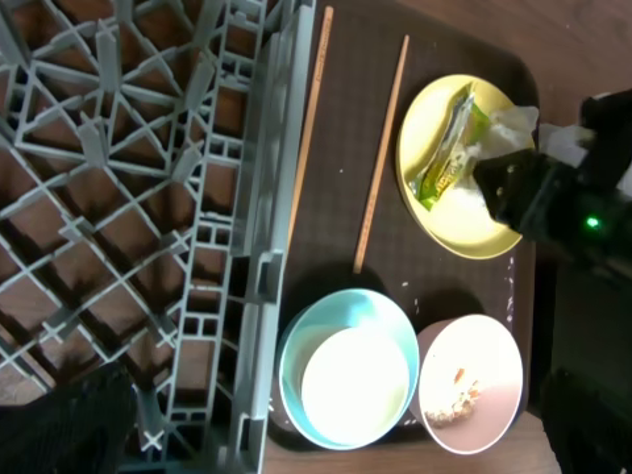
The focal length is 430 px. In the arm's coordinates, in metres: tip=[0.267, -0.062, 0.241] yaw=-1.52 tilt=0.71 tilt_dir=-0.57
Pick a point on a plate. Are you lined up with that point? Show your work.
Plate: pixel (460, 225)
Where the gripper would land if lowered straight down: (181, 314)
Error right in the image ≈ 0.266 m
Error up in the image ≈ 0.084 m
Image right, in the arm's axes = (cos(yaw), sin(yaw)) = (cos(-1.52), sin(-1.52)) = (0.051, -0.999)
Image up, in the arm's axes = (-sin(yaw), cos(yaw)) = (0.999, 0.051)
Move = error right × image right + error up × image up = 0.266 × (0.051, -0.999) + 0.084 × (0.999, 0.051) = (0.097, -0.261) m
Goal = tip + move = (0.267, -0.062) + (0.097, -0.261) = (0.364, -0.323) m
Length of the move = √(0.097² + (-0.261)²) = 0.278 m
Lined up (within 0.02 m)? 0.278 ≥ 0.02, so no
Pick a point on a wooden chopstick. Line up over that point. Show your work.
Wooden chopstick: pixel (402, 59)
Where the gripper would land if lowered straight down: (181, 314)
Error right in the image ≈ 0.191 m
Error up in the image ≈ 0.240 m
Image right, in the arm's axes = (cos(yaw), sin(yaw)) = (cos(-1.52), sin(-1.52)) = (0.051, -0.999)
Image up, in the arm's axes = (-sin(yaw), cos(yaw)) = (0.999, 0.051)
Move = error right × image right + error up × image up = 0.191 × (0.051, -0.999) + 0.240 × (0.999, 0.051) = (0.250, -0.179) m
Goal = tip + move = (0.267, -0.062) + (0.250, -0.179) = (0.517, -0.241) m
Length of the move = √(0.250² + (-0.179)²) = 0.307 m
Lined up to begin with (within 0.02 m)? 0.307 ≥ 0.02, so no
